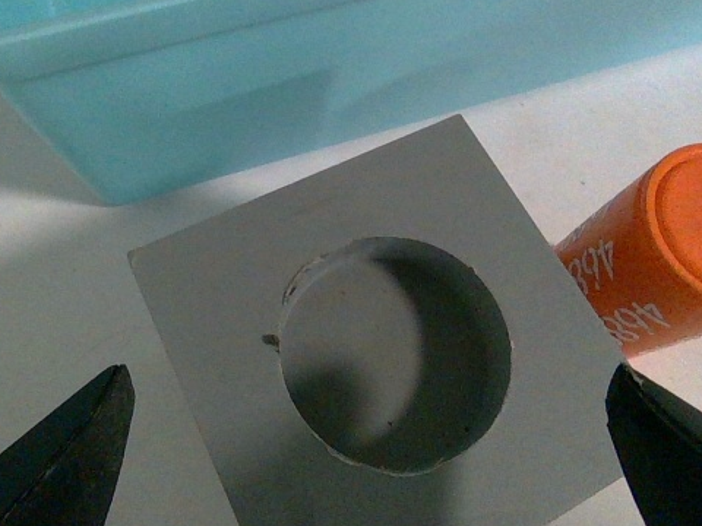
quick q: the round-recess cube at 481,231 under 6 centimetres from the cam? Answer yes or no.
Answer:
No
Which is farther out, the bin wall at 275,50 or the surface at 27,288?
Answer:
surface at 27,288
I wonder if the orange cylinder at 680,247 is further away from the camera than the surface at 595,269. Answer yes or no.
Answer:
No
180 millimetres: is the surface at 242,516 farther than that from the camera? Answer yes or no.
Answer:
No
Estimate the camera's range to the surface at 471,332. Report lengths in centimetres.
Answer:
14.0
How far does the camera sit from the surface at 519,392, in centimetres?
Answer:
12.5
